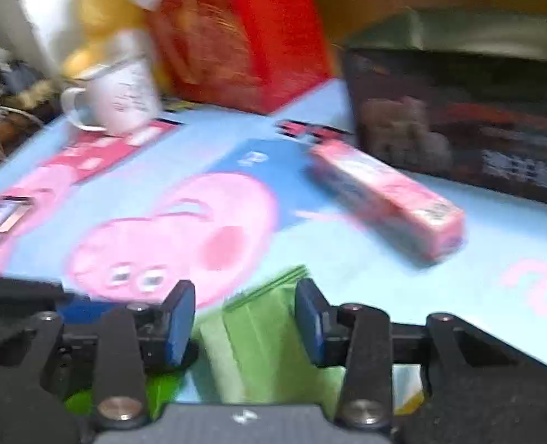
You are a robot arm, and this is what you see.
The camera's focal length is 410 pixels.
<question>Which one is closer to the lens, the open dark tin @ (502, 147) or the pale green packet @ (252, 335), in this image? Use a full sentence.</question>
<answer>Of the open dark tin @ (502, 147) and the pale green packet @ (252, 335), nearest the camera position is the pale green packet.</answer>
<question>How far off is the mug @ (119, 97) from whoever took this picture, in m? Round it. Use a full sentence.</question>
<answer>Looking through the camera, the mug @ (119, 97) is about 0.45 m away.</answer>
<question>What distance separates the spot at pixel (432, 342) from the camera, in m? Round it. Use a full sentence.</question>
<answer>The estimated depth of the spot at pixel (432, 342) from the camera is 0.08 m.</answer>
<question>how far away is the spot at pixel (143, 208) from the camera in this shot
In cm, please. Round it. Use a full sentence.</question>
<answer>From the lens, the spot at pixel (143, 208) is about 32 cm away.</answer>
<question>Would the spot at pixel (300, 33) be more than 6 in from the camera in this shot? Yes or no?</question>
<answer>yes</answer>
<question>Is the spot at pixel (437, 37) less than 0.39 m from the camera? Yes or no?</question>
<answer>yes</answer>
